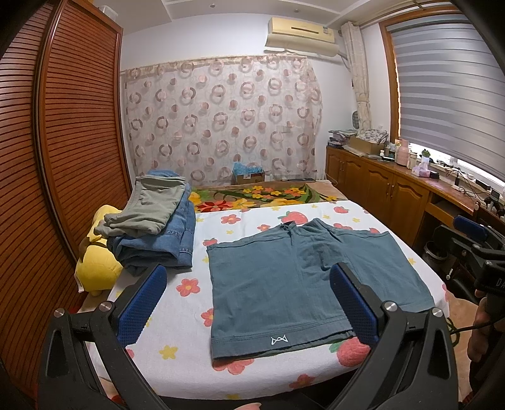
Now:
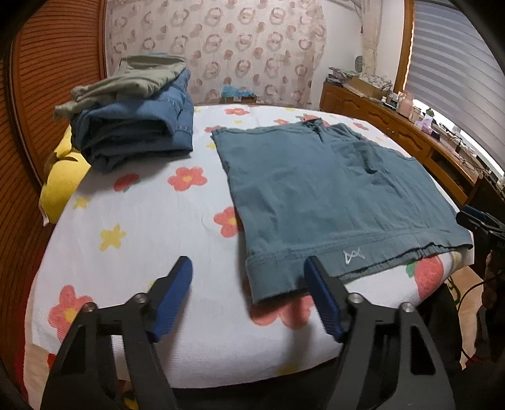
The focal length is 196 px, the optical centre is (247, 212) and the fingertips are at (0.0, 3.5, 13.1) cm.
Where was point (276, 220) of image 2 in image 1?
[232, 319]
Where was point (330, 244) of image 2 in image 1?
[263, 332]
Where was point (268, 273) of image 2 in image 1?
[219, 346]
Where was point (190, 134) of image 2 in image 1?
[190, 253]
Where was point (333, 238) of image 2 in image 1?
[269, 328]
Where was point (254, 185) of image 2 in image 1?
[226, 295]
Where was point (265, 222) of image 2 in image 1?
[225, 320]
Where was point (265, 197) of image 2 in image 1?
[228, 304]
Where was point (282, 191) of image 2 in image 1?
[242, 298]
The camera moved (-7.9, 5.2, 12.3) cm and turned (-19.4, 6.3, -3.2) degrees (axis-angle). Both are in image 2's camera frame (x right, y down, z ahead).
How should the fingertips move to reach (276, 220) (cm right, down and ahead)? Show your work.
In image 1: (232, 319)
Lens distortion: noticeable, but triangulation still works here
Without the rotation = (232, 319) rotated by (19.4, -6.3, 3.2) degrees = (209, 243)
Shift in x = 209 − 276 = -67 px
Pixels from centre = 209 − 247 = -38 px
Depth = (focal length × move right − pixels from centre × move ahead) ÷ shift = (196 × (-7.9) − (-38) × 12.3) ÷ (-67) = (-1548.4 − (-467.4)) ÷ (-67) = -1081 ÷ (-67) = 16.1 cm
Right of the camera = (x − centre x) × depth ÷ focal length = (276 − 247) × 16.1 ÷ 196 = 2.4 cm
Down from the camera = (y − centre y) × depth ÷ focal length = (220 − 212) × 16.1 ÷ 196 = 0.7 cm
From the fingertips = (right, down, depth) − fingertips = (2.4, 0.7, 16.1) − (0.0, 3.5, 13.1) = (2.4, -2.8, 3.0) cm
Between the fingers? no
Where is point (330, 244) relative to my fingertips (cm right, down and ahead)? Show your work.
In image 1: (263, 332)
Lens distortion: noticeable, but triangulation still works here
Without the rotation = (263, 332) rotated by (19.4, -6.3, 3.2) degrees = (236, 254)
Shift in x = 236 − 330 = -94 px
Pixels from centre = 236 − 247 = -11 px
Depth = (focal length × move right − pixels from centre × move ahead) ÷ shift = (196 × (-7.9) − (-11) × 12.3) ÷ (-94) = (-1548.4 − (-135.3)) ÷ (-94) = -1413.1 ÷ (-94) = 15.0 cm
Right of the camera ≈ 6.9 cm
Down from the camera ≈ 2.6 cm
From the fingertips = (right, down, depth) − fingertips = (6.9, 2.6, 15.0) − (0.0, 3.5, 13.1) = (6.9, -0.9, 1.9) cm
Between the fingers? no
